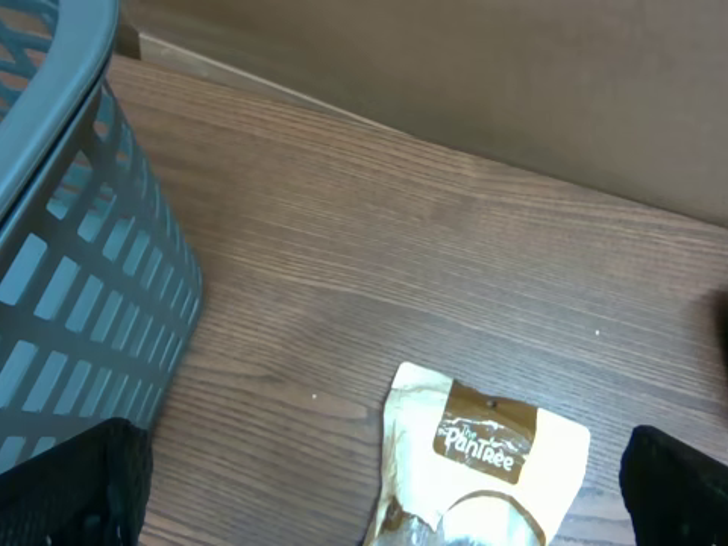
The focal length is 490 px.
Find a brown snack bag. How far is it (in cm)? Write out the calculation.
Position in the image: (486, 455)
Opposite edges: (382, 453), (579, 482)
Size in pixels = sqrt((579 - 382)^2 + (482 - 453)^2) = 199 px
Real size ≈ 14.7 cm
Distance from the camera = focal length * real size / size in pixels = 490 * 14.7 / 199 = 36.2 cm
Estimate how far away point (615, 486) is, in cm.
37.2
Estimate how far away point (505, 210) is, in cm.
45.6
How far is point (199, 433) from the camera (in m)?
0.38
